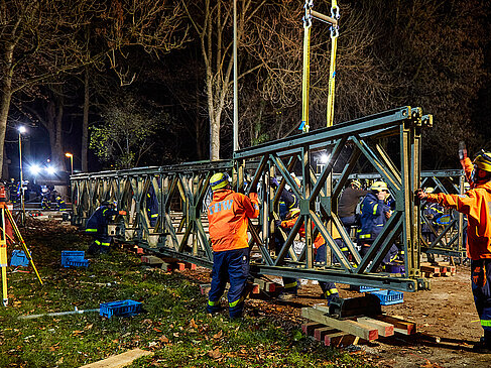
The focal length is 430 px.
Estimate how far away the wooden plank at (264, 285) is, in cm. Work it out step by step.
Edge pixels: (253, 282), (275, 287)
Physical size: about 35.1 cm
Size in the image = sqrt((275 - 253)^2 + (287 - 282)^2) = 23 px
Depth = focal length * physical size / size in the image = 430 * 35.1 / 23 = 656.2 cm
